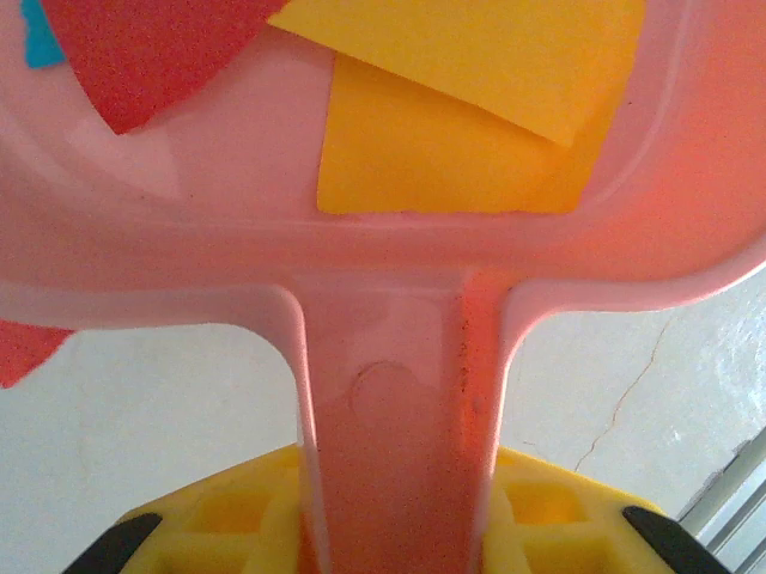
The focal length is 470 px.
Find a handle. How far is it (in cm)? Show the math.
Position in the image: (400, 373)
Endpoints: (302, 423), (498, 423)
Size in the image = 498 − 302 = 196 px
Real size ≈ 2.6 cm
Depth = focal length × real size ÷ size in the image = 470 × 2.6 ÷ 196 = 6.2 cm
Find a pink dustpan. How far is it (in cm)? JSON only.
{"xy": [184, 220], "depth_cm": 8.0}
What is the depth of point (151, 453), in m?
0.155
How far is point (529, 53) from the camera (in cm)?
8.2
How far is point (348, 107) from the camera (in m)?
0.081
